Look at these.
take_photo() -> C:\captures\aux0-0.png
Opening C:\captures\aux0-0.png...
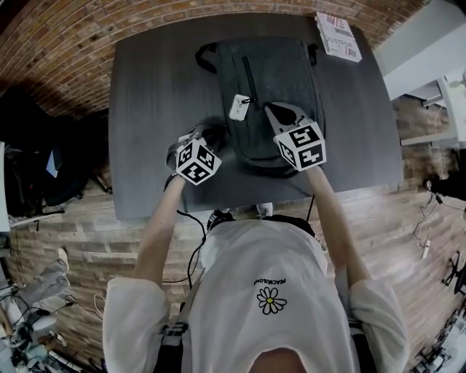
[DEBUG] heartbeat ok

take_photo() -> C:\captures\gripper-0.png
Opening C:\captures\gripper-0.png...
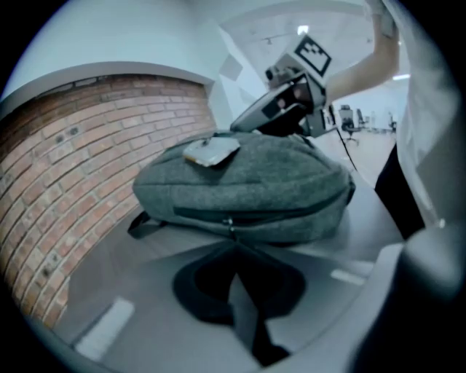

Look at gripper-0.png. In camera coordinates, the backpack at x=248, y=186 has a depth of 4.1 inches.
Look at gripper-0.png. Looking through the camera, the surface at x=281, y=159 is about 3.7 inches away.
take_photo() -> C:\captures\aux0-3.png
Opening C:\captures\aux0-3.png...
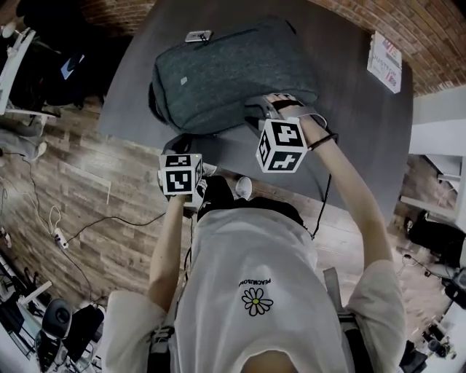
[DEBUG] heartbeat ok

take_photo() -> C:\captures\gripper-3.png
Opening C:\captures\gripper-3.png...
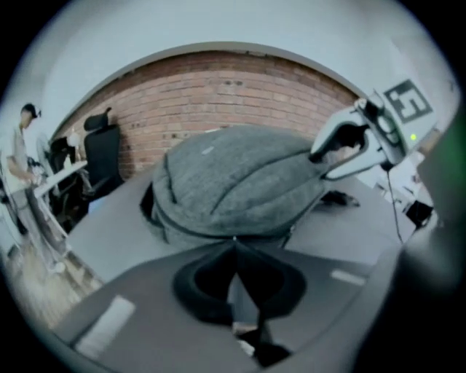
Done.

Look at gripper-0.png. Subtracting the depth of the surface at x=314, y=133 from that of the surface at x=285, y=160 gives -1.9 inches.
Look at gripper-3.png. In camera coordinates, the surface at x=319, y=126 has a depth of 25.3 inches.
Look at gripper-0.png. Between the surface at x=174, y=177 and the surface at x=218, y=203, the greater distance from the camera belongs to the surface at x=174, y=177.
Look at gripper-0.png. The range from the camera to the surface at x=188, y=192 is 5.1 inches.
